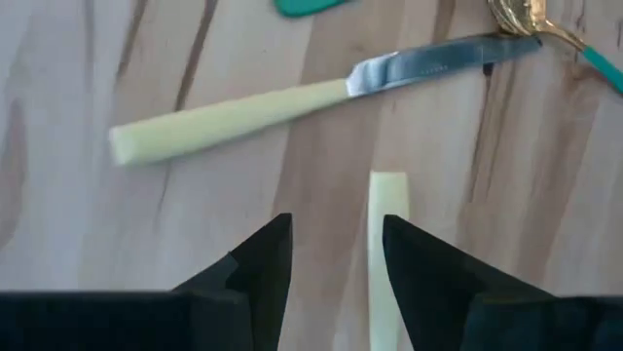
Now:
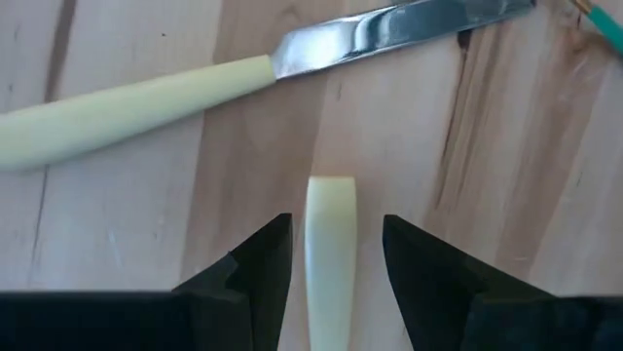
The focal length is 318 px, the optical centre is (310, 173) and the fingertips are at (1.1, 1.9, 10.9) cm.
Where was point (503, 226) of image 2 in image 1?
[524, 221]
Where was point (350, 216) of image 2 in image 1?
[403, 207]
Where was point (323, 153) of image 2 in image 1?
[380, 154]
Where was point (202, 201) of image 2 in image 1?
[285, 193]
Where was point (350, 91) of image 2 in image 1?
[402, 107]
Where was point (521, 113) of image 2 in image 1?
[534, 127]
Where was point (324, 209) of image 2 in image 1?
[382, 200]
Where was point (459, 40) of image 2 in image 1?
[484, 70]
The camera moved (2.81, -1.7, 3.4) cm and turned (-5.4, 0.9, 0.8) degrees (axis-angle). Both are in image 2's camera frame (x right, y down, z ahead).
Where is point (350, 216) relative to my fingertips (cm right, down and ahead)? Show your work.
In image 1: (403, 207)
Lens distortion: small
Corrected for the turn = (403, 207) rotated by (5.4, -0.9, -0.8) degrees = (397, 176)
Shift in x = 397 - 350 = 47 px
Pixels from centre = 397 - 310 = 87 px
Depth = (focal length × move right - pixels from centre × move ahead) / shift = (318 × 2.81 - 87 × 3.4) / 47 = (893.58 - 295.8) / 47 = 597.78 / 47 = 12.7 cm
Right of the camera = (x - centre x) × depth / focal length = (350 - 310) × 12.7 / 318 = 1.6 cm
Down from the camera = (y - centre y) × depth / focal length = (216 - 173) × 12.7 / 318 = 1.7 cm
From the fingertips = (right, down, depth) - fingertips = (1.6, 1.7, 12.7) - (1.1, 1.9, 10.9) = (0.5, -0.2, 1.8) cm
Between the fingers? no
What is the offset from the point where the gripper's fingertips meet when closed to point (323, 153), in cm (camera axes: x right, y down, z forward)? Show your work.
In image 1: (380, 154)
Lens distortion: small
Corrected for the turn = (380, 154) rotated by (5.4, -0.9, -0.8) degrees = (375, 123)
Shift in x = 375 - 323 = 52 px
Pixels from centre = 375 - 310 = 65 px
Depth = (focal length × move right - pixels from centre × move ahead) / shift = (318 × 2.81 - 65 × 3.4) / 52 = (893.58 - 221) / 52 = 672.58 / 52 = 12.9 cm
Right of the camera = (x - centre x) × depth / focal length = (323 - 310) × 12.9 / 318 = 0.5 cm
Down from the camera = (y - centre y) × depth / focal length = (153 - 173) × 12.9 / 318 = -0.8 cm
From the fingertips = (right, down, depth) - fingertips = (0.5, -0.8, 12.9) - (1.1, 1.9, 10.9) = (-0.6, -2.7, 2.0) cm
Between the fingers? no
